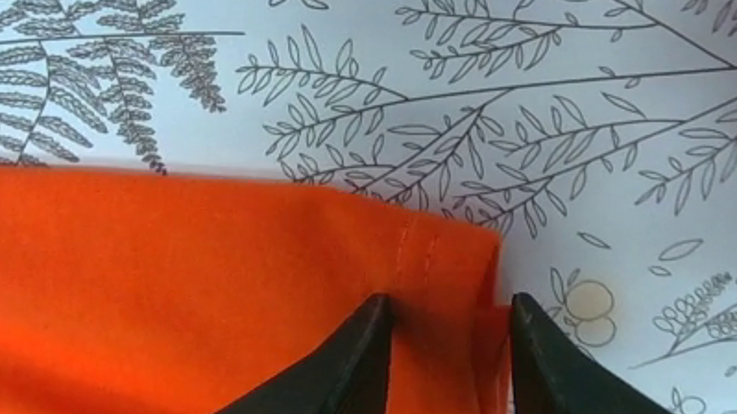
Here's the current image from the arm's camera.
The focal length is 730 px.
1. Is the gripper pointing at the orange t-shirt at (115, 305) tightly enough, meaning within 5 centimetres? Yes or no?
No
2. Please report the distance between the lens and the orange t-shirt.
Approximately 15.8 centimetres
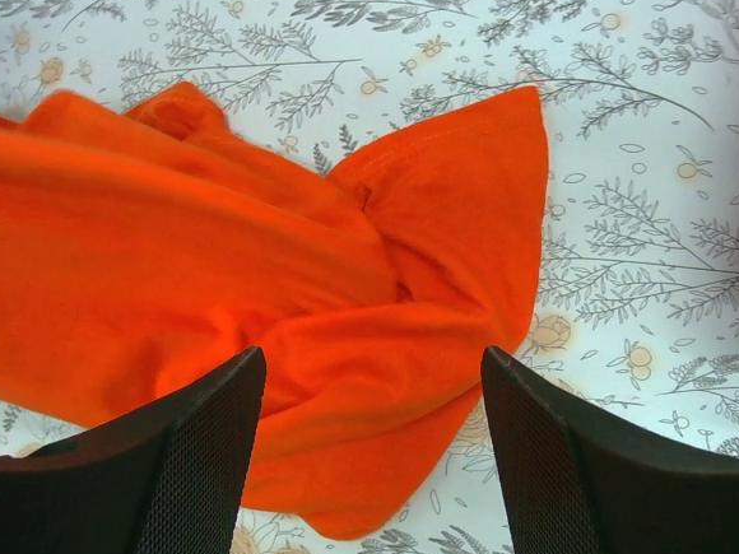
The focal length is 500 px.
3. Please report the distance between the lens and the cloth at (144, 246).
Approximately 26.1 centimetres
